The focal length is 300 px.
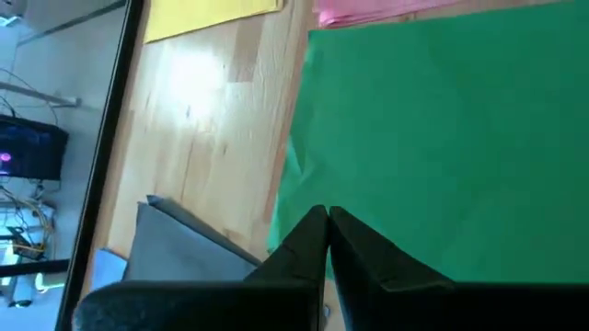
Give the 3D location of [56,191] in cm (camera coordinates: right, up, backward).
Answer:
(-222.0, -21.3, -272.4)

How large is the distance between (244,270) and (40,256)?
10.768 ft

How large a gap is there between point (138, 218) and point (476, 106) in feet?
1.48

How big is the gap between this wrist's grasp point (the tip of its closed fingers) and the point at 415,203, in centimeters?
15.3

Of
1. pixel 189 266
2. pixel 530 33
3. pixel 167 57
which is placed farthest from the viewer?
pixel 167 57

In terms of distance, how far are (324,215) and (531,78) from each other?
0.681ft

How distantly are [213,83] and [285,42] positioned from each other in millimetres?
119

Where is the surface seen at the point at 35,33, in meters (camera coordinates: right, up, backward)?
(-3.046, 1.575, -3.442)

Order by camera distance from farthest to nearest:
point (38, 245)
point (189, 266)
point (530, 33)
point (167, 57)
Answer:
point (38, 245) > point (167, 57) > point (189, 266) > point (530, 33)

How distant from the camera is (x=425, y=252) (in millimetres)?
227

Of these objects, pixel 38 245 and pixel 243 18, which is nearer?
pixel 243 18

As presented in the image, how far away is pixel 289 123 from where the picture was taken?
32.0 centimetres

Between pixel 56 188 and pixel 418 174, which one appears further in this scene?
pixel 56 188

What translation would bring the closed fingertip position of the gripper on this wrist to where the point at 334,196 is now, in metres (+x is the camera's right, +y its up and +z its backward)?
(0.024, -0.006, -0.167)

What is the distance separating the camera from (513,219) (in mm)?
201

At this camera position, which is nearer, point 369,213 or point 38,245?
point 369,213

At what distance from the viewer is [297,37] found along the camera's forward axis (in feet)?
1.08

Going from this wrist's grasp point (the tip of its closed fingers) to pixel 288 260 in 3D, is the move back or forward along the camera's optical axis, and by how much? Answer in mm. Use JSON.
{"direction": "back", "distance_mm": 45}

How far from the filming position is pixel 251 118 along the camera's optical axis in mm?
351

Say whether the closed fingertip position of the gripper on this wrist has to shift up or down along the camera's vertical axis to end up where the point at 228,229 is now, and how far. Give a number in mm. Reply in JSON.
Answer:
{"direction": "down", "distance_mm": 52}

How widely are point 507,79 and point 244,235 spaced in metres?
0.28

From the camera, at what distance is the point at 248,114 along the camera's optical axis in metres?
0.35

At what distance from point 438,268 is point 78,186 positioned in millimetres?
2989

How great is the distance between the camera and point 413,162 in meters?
0.24

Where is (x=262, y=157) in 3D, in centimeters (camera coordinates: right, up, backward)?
(-3.8, 1.2, -33.3)

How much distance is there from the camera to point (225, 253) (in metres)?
0.34

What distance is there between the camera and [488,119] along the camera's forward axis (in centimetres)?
21.8
